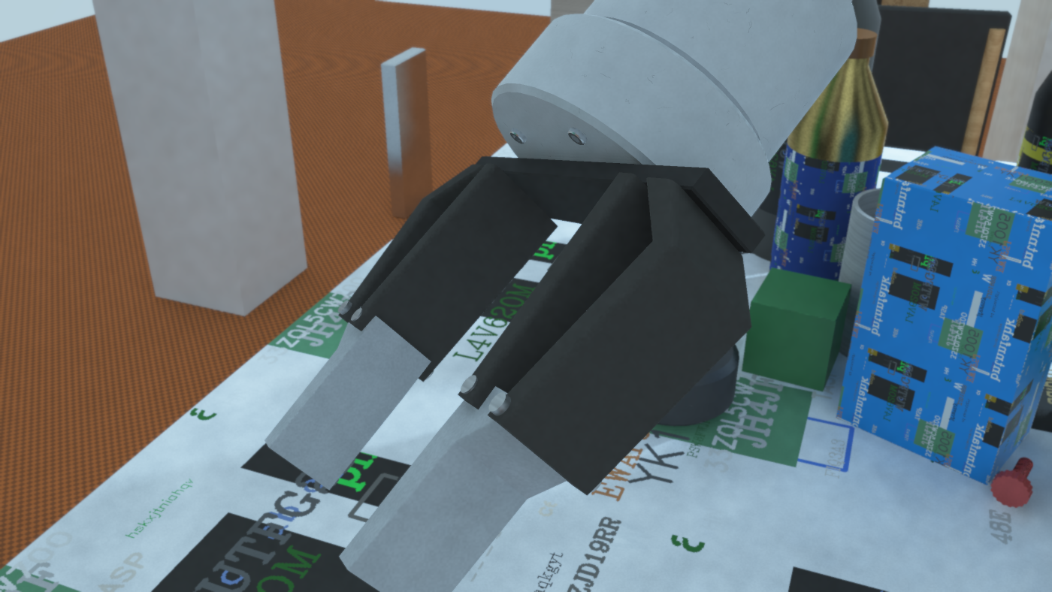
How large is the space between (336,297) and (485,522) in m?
0.529

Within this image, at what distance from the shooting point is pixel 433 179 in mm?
3317

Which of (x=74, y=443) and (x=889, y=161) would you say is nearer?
(x=889, y=161)

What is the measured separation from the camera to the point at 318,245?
286.4cm

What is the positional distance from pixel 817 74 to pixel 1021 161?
1.783ft

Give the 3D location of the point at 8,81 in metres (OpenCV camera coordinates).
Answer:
(-2.331, -0.967, 4.324)

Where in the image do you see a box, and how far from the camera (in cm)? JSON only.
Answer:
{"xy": [954, 312], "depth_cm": 50.3}

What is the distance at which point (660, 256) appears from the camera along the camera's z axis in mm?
182

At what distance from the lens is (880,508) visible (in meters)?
0.511

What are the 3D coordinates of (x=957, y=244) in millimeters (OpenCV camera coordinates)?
(220, -26, 489)

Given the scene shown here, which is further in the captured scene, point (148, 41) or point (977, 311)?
point (148, 41)

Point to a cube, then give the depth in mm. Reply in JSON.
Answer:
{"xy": [796, 328], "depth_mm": 594}

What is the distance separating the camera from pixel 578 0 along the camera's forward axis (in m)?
2.900

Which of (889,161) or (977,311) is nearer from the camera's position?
(977,311)

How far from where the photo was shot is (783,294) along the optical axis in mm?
608

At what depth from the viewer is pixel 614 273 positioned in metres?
0.210

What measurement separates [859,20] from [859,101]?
7.6cm

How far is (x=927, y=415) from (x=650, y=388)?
40.3 cm

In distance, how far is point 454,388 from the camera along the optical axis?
60.9cm
